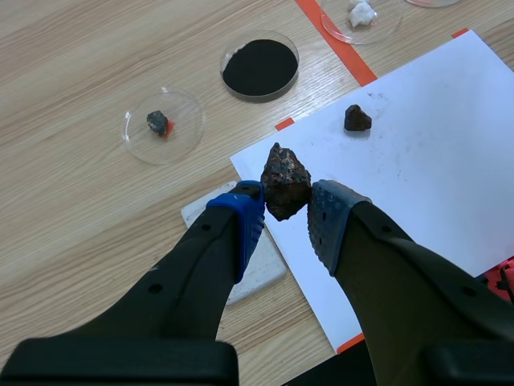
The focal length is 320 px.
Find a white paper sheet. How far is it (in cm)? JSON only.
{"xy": [432, 164], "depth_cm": 29.5}
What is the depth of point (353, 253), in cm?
11.1
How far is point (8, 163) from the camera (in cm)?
34.9
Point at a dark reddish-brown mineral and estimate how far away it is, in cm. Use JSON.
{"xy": [357, 121], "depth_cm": 30.1}
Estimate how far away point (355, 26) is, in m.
0.346
